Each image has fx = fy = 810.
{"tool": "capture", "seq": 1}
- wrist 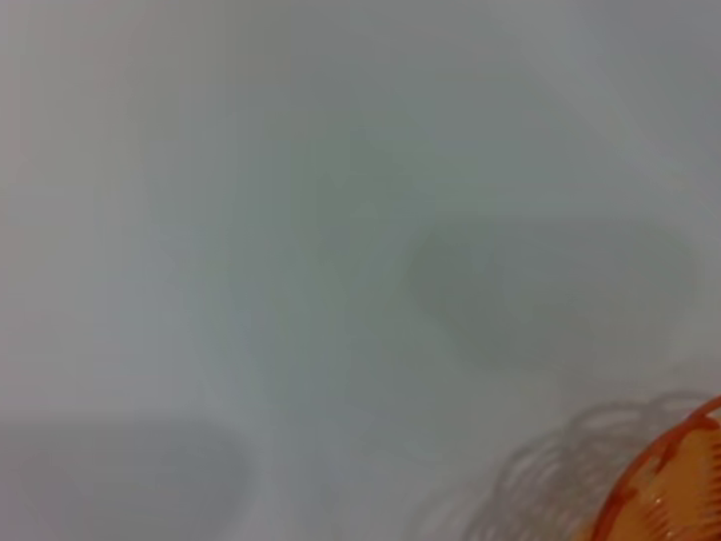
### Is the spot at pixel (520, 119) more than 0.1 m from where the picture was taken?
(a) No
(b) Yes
(b) Yes

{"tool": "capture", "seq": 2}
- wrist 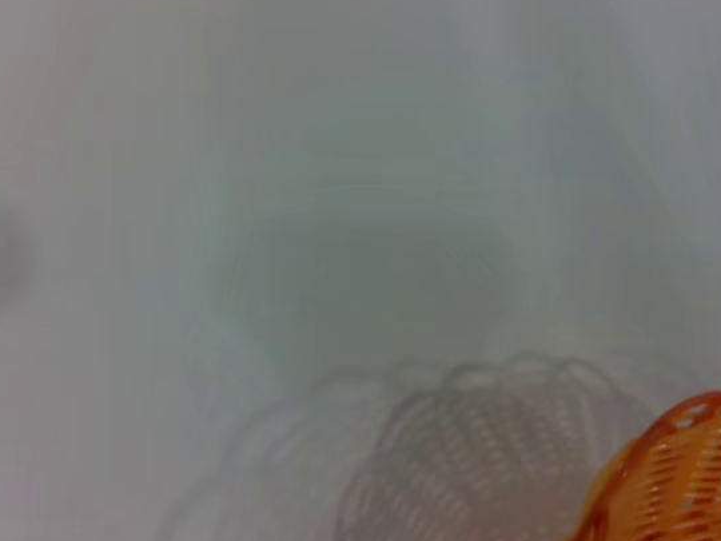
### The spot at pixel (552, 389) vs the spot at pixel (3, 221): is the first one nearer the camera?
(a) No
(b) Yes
(a) No

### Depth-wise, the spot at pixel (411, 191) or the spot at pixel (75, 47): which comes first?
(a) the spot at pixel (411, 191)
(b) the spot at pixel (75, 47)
(b) the spot at pixel (75, 47)

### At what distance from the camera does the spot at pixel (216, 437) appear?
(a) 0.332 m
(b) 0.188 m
(b) 0.188 m

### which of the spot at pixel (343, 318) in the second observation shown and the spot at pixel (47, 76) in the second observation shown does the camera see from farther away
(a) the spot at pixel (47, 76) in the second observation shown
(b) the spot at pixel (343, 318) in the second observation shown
(b) the spot at pixel (343, 318) in the second observation shown

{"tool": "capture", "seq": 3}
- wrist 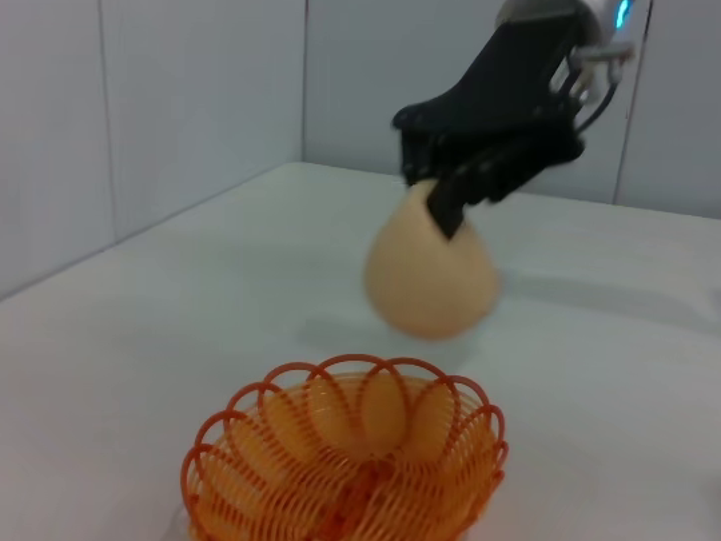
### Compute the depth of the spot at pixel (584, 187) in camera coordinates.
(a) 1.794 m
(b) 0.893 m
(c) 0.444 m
(b) 0.893 m

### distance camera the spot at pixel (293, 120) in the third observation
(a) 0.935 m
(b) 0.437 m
(a) 0.935 m

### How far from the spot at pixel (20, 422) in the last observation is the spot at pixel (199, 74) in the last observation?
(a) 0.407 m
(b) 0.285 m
(a) 0.407 m

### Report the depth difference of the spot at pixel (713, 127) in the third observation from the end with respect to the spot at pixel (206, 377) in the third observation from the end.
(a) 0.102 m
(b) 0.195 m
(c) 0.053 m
(a) 0.102 m

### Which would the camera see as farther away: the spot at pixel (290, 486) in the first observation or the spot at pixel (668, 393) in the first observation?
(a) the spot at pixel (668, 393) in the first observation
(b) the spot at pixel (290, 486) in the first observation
(a) the spot at pixel (668, 393) in the first observation

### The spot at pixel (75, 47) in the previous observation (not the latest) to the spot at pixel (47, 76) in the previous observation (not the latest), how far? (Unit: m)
0.011 m

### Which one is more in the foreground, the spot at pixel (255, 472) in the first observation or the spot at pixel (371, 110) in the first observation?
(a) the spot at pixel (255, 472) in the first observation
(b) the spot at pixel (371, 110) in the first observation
(a) the spot at pixel (255, 472) in the first observation

